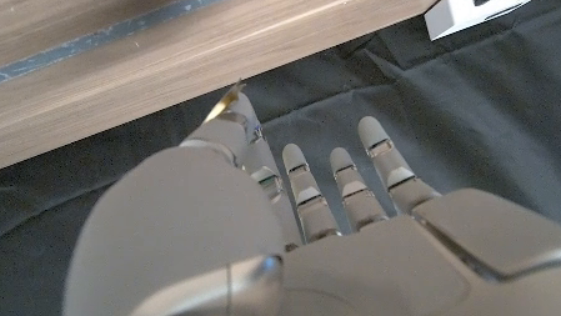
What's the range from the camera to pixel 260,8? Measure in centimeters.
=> approximately 27.1 centimeters
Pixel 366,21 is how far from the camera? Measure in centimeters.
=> approximately 43.0 centimeters
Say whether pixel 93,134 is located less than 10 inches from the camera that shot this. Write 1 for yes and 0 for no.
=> 0
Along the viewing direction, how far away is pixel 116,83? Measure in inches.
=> approximately 12.5 inches
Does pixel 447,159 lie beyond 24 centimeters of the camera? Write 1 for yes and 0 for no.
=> 1
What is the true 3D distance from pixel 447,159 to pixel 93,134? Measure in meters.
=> approximately 0.624 meters
